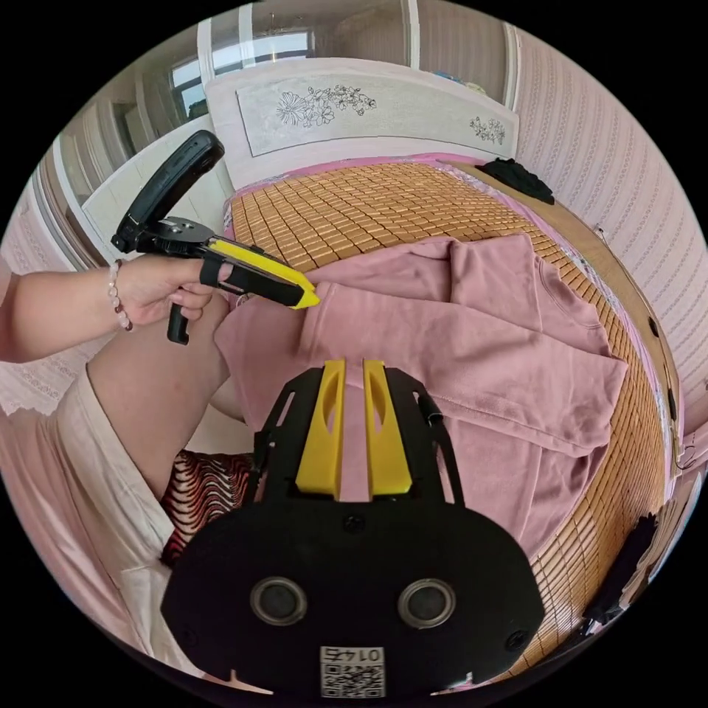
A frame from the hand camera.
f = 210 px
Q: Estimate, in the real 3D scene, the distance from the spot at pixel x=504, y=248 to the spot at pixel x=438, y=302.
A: around 25.8cm
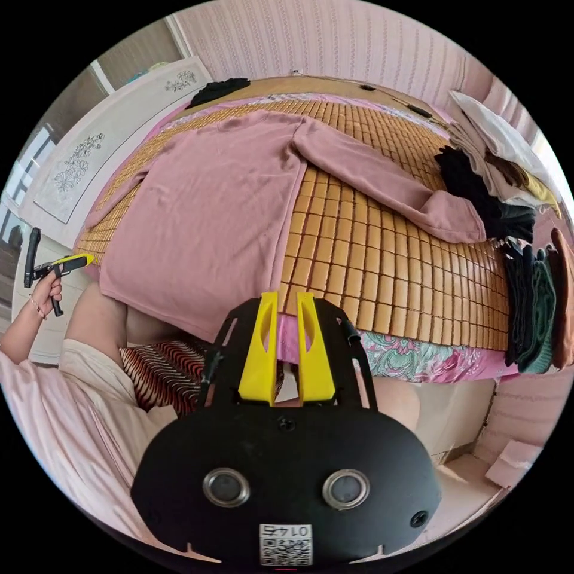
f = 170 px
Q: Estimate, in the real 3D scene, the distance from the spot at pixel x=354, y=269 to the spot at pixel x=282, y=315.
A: around 13.2cm
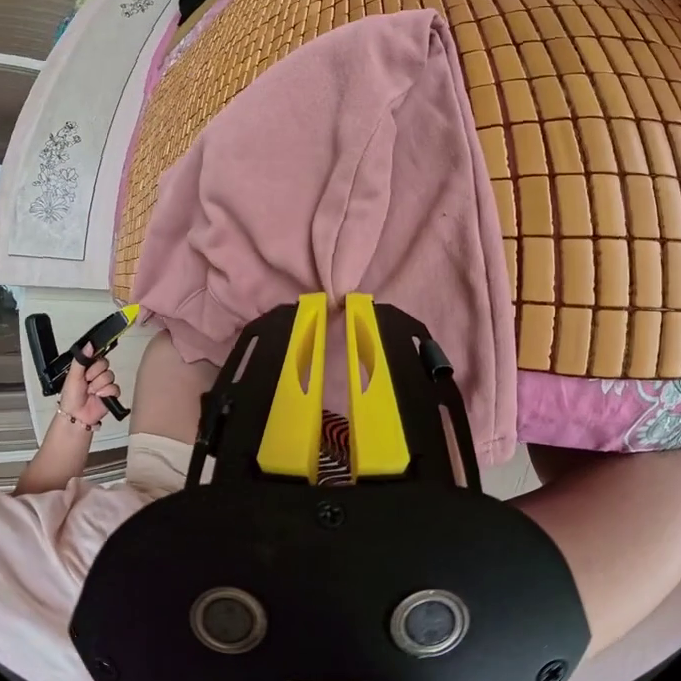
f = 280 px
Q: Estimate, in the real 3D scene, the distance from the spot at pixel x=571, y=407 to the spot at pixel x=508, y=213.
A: around 14.6cm
